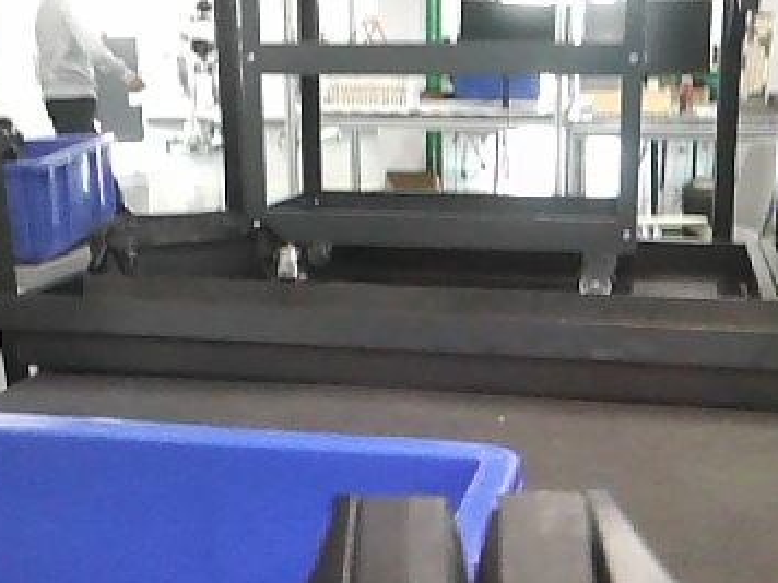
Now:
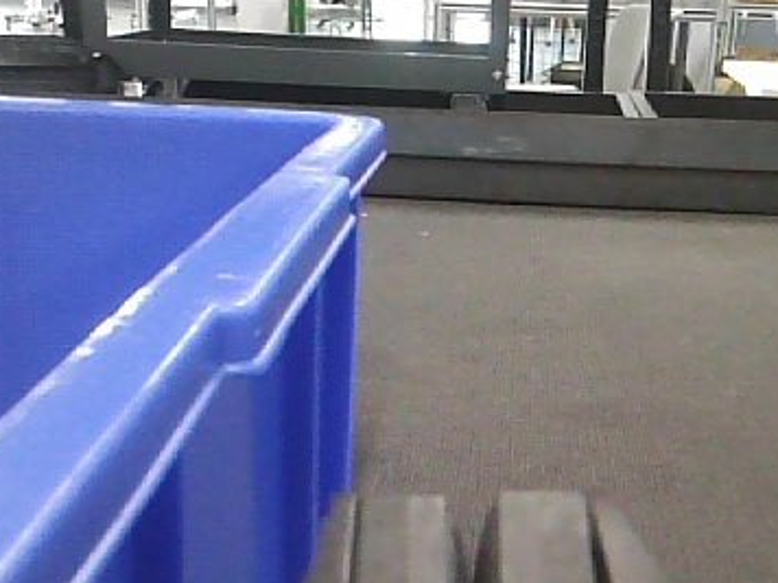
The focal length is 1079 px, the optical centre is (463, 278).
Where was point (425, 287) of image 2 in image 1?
hidden
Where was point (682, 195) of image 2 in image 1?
out of view
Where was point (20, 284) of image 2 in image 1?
out of view
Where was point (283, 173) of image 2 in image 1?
hidden
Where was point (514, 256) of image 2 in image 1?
[641, 472]
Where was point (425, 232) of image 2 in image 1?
[556, 441]
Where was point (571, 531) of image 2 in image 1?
on the gripper
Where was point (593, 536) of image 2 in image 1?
on the gripper
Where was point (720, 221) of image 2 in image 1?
out of view
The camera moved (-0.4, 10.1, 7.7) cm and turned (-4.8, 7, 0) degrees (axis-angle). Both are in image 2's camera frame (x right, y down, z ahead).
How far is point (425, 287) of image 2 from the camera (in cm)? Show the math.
Match in image 1: hidden, so can't triangulate
Estimated depth ≈ 76.4 cm
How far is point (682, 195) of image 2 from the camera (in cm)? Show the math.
Match in image 1: out of view, so can't triangulate
Estimated depth ≈ 99.6 cm
